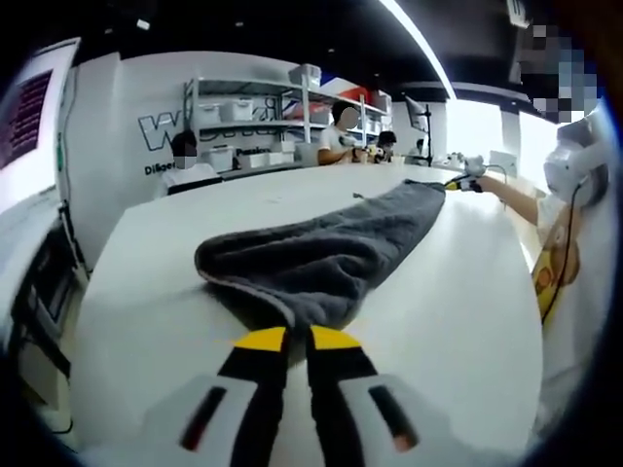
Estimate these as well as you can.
> Say how much deeper pixel column 147, row 136 sits than pixel column 476, row 221. (in feet) Format: JSON
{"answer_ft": 4}
> What's the camera depth reading for pixel column 212, row 99? (in feet) Format: JSON
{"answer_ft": 7}
> Which is nearer to us in this shot, pixel column 434, row 218 or pixel column 390, row 318? Format: JSON
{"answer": "pixel column 390, row 318"}
> distance from camera to pixel column 302, row 163? (in feet) Format: JSON
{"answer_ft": 8}
> Pixel column 434, row 218 to pixel column 390, row 318, how far? (in feet) Format: JSON
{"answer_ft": 1}
> What's the camera depth reading for pixel column 142, row 192? (in feet) Format: JSON
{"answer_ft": 6}
> What's the spatial distance between pixel column 212, row 99 and pixel column 476, row 221? (in feet) Format: JSON
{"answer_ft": 10}
